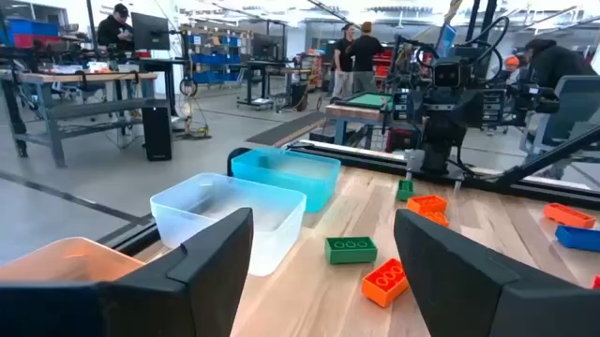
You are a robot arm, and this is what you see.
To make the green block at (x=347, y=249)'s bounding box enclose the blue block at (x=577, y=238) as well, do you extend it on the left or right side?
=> right
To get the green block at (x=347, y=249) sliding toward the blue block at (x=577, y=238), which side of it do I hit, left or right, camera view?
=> left
